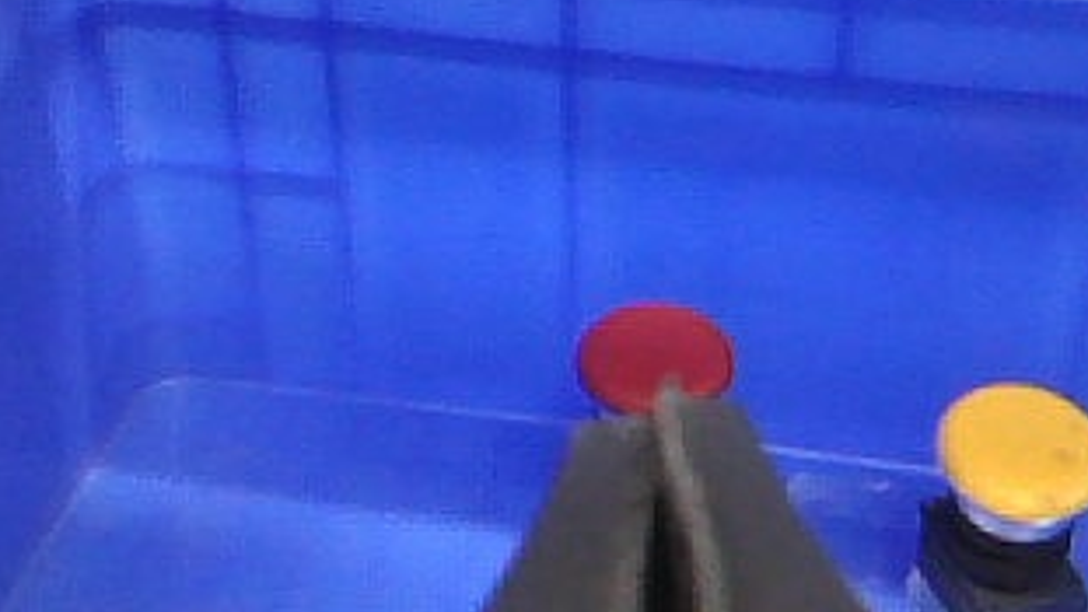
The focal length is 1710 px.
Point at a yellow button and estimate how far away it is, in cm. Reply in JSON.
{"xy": [1023, 445], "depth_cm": 38.3}
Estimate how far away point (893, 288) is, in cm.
44.8
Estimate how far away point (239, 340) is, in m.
0.499
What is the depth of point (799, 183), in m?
0.436
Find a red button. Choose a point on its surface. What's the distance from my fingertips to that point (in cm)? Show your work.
Where the fingertips would meet: pixel (660, 540), depth: about 11.7 cm
Red button: pixel (641, 347), depth: about 41.1 cm
Forward = object depth - fingertip depth = 41.1 - 11.7 = 29.4 cm
Right of the fingertips: about -0.3 cm
Down from the fingertips: about 3.4 cm
Distance = sqrt(forward^2 + right^2 + down^2) = sqrt(29.4^2 + (-0.3)^2 + 3.4^2) = 29.6 cm
